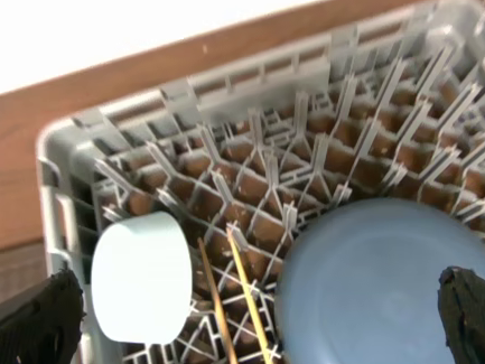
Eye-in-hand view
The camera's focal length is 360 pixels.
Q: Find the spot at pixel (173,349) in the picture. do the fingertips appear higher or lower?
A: higher
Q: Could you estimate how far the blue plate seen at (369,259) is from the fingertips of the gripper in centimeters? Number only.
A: 22.0
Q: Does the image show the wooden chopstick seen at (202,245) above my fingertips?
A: yes
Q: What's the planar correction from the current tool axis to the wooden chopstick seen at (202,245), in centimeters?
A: left 5.5 and down 16.6
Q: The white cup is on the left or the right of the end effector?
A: left
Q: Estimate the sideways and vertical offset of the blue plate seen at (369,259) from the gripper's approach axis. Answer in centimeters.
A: right 9.2 and down 11.6
